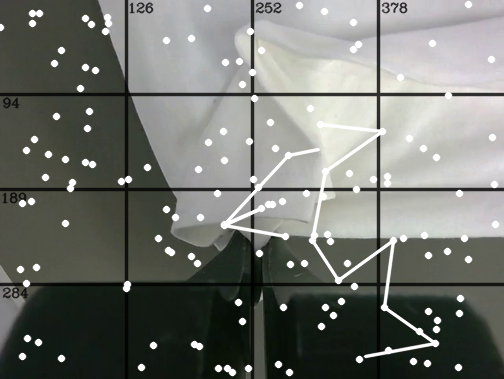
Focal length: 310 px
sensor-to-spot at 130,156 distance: 0.14m
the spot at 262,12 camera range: 0.11m
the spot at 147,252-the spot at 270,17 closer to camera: the spot at 270,17
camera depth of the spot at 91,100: 0.13m
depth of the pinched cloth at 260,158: 0.12m
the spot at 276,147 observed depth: 0.12m
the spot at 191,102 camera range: 0.12m
